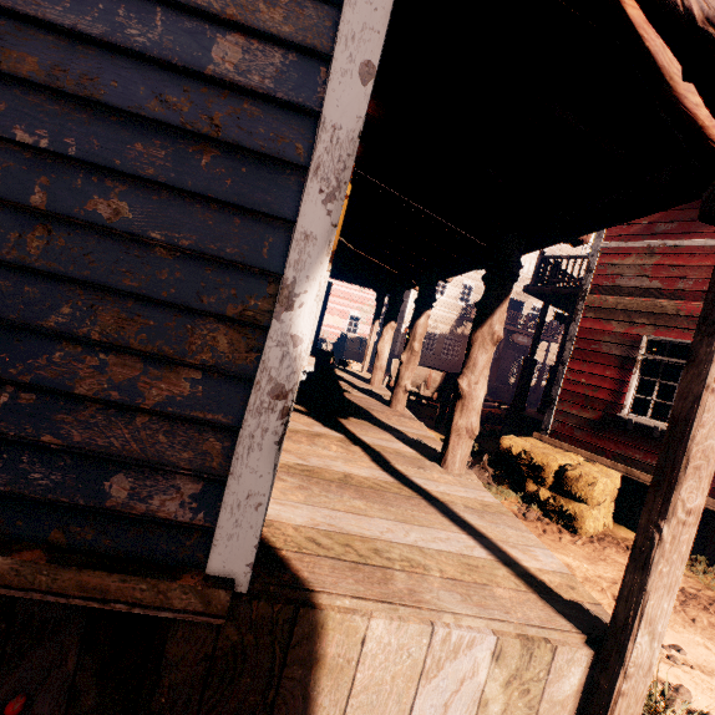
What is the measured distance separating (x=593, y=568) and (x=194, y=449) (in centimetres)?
549

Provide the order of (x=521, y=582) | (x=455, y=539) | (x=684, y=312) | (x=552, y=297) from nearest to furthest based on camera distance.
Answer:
(x=521, y=582) → (x=455, y=539) → (x=684, y=312) → (x=552, y=297)

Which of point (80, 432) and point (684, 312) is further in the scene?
point (684, 312)

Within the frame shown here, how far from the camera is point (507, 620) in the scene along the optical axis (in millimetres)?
1886

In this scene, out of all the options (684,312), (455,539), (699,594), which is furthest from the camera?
(684,312)

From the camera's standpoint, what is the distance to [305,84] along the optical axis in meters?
1.53

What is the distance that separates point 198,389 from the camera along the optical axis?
1.60m

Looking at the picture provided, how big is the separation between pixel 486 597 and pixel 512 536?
35.4 inches

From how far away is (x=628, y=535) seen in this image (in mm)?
6498

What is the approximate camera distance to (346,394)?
7015 mm

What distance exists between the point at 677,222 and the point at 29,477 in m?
9.10

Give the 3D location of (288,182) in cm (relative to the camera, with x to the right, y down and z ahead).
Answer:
(-27, -69, 156)

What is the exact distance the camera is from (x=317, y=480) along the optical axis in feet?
9.71

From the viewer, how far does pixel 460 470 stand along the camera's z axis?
4.00 m

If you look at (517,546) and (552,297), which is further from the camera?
(552,297)

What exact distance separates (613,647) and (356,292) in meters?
27.3

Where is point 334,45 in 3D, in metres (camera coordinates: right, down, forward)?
(-0.09, -1.20, 1.52)

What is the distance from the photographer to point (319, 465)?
3309mm

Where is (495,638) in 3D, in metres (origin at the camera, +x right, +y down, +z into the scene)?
(0.63, 1.28, 1.82)

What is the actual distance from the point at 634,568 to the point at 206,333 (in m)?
2.15

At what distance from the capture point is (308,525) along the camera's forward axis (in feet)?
7.55

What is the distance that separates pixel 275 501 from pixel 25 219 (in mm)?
1847
